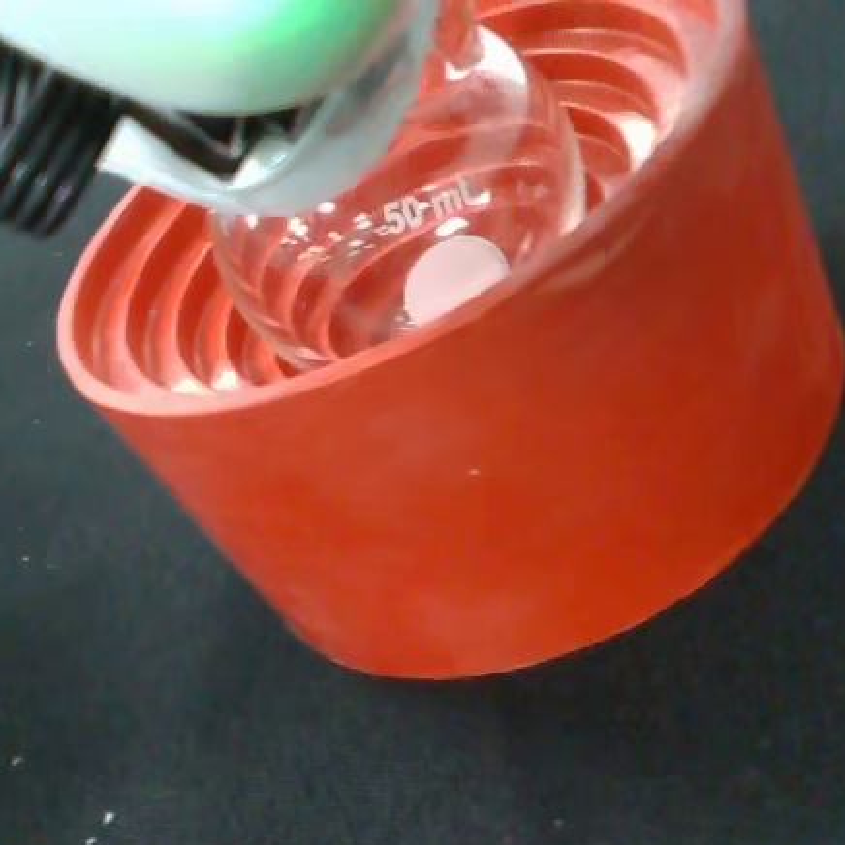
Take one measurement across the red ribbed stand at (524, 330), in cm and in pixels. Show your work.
Real size ≈ 8.1 cm
Endpoints: (191, 514), (793, 184)
Size in pixels = √((793 - 191)² + (514 - 184)²) = 687 px
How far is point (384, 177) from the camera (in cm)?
14.1
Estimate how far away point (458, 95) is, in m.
0.139
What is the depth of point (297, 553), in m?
0.138
